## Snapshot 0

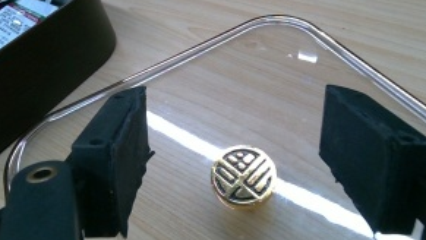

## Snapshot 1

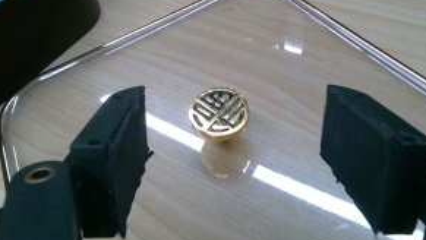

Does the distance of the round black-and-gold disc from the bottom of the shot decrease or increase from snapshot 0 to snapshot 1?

increase

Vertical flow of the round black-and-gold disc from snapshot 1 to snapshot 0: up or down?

down

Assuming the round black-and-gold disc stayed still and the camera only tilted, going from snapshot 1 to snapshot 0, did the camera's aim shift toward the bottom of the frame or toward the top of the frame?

toward the top of the frame

